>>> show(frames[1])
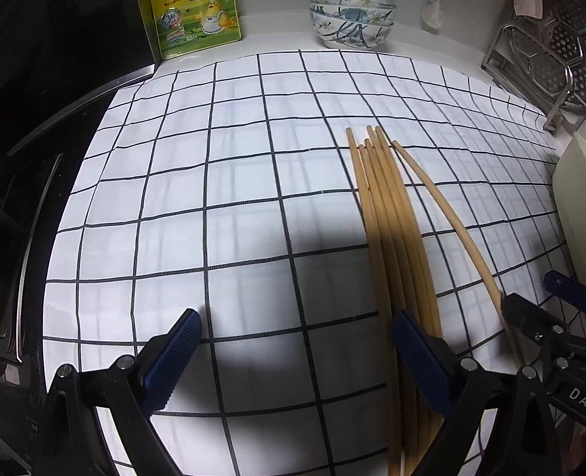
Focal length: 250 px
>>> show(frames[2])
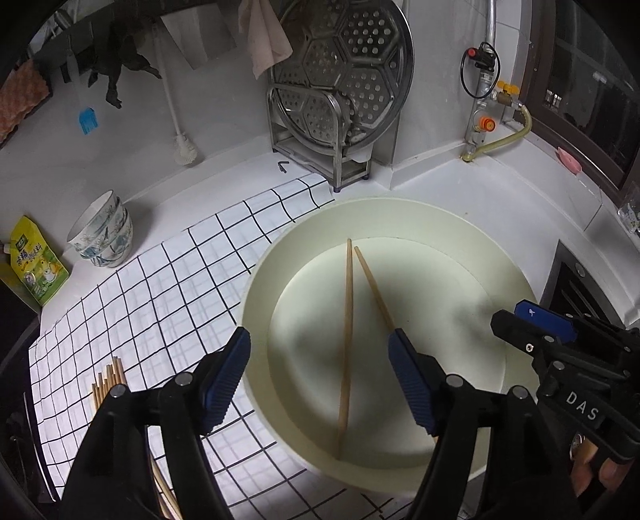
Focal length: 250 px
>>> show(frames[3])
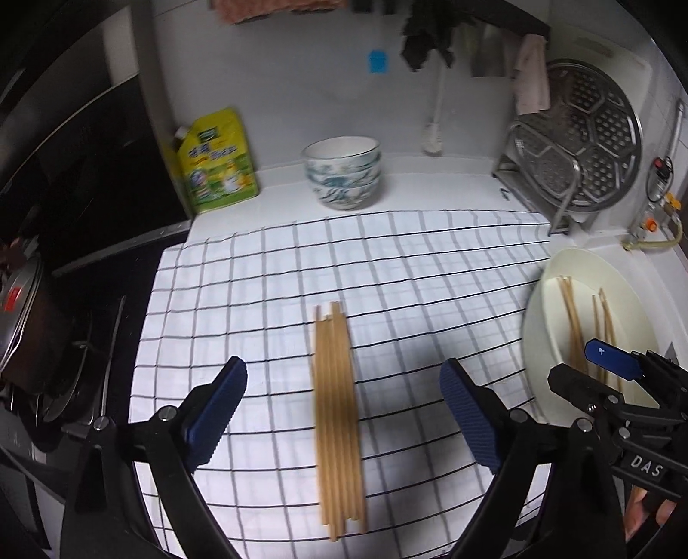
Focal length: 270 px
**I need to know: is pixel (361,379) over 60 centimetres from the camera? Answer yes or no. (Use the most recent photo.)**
No.

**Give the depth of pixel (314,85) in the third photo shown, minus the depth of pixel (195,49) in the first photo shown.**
7.1 centimetres.

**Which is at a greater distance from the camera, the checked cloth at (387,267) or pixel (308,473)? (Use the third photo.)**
The checked cloth at (387,267).

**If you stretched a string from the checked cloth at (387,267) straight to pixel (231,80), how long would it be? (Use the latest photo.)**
39.2 centimetres.

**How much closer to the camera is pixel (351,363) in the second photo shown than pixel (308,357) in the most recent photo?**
5.7 centimetres.

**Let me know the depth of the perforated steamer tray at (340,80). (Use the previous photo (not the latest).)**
27.2 centimetres.

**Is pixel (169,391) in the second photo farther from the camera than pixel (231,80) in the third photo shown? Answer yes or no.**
No.

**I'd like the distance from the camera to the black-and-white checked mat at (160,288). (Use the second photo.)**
28.8 centimetres.

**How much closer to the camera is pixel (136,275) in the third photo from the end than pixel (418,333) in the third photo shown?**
16.0 centimetres.

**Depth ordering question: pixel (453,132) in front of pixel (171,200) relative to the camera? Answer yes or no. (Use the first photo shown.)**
No.

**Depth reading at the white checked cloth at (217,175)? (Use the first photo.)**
15.6 centimetres.

